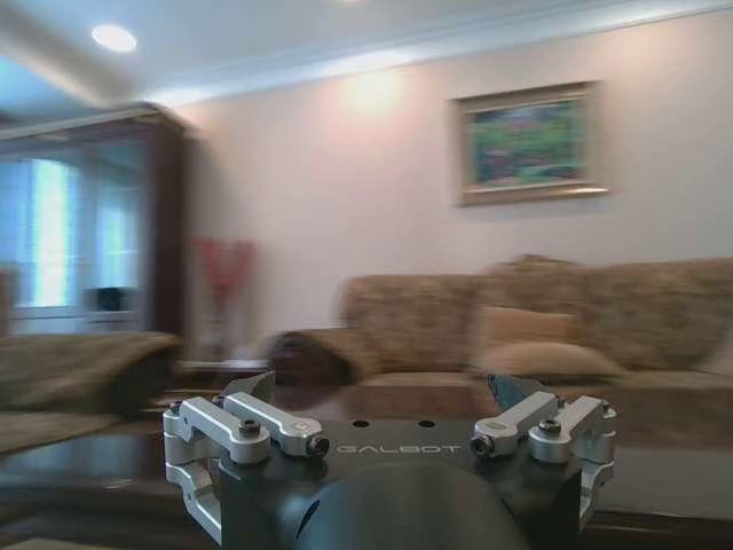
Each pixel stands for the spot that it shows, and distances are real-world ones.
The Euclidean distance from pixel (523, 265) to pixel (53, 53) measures 3.23 m.
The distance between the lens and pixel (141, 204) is 2.74 m.
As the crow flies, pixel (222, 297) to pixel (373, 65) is 1.77 m.
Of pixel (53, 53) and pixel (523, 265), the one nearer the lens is pixel (523, 265).
